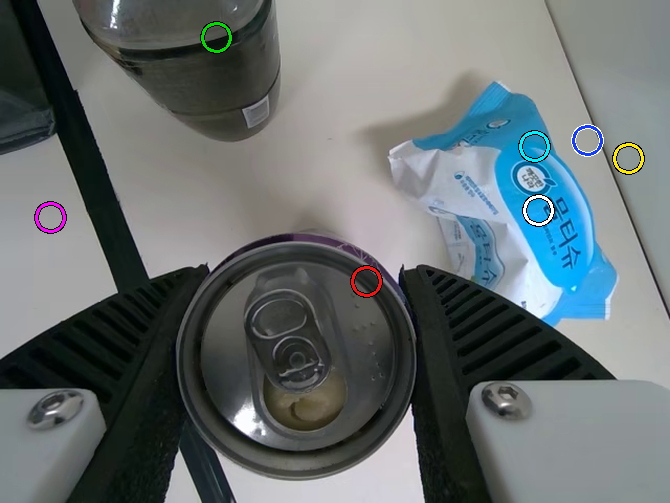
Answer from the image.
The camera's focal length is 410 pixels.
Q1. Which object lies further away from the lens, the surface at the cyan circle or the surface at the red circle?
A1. The surface at the cyan circle.

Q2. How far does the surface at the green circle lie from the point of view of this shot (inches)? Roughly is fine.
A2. Approximately 5 in.

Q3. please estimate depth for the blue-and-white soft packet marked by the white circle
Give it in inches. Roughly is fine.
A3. Approximately 8 in.

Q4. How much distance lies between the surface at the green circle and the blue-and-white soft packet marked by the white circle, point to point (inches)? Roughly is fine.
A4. Approximately 6 in.

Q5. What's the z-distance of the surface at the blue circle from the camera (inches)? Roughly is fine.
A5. Approximately 11 in.

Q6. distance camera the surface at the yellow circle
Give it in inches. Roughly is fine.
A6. Approximately 10 in.

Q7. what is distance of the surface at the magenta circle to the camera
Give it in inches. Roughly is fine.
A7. Approximately 10 in.

